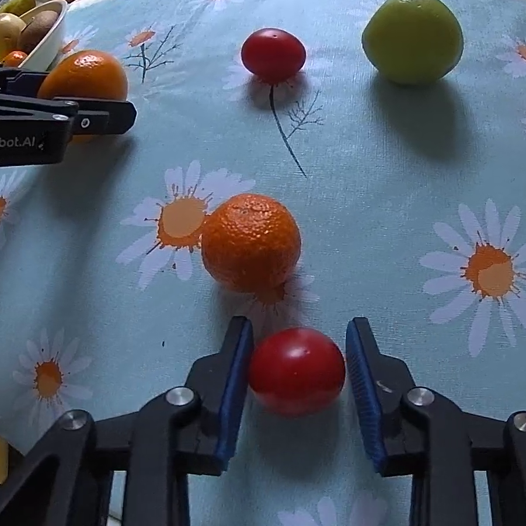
[request] On a slide of this picture viewed from its reverse side, which way from the red tomato @ (296, 368) is the green fruit @ (413, 38), left or right?
[reply] Left
[request] Cutting away the image from the bottom up, is the red tomato @ (296, 368) gone before the orange @ (251, 241)?
[reply] Yes
[request] If you trim the photo inward from its right edge, which gets cut off first, the red tomato @ (296, 368) or the green fruit @ (413, 38)?
[reply] The green fruit
[request] Plotting raw top-origin pixel (x, y) centers on a standard y-up chart, which point sits nearer the chart's top, the green fruit @ (413, 38) or the orange @ (251, 241)?
[reply] The orange
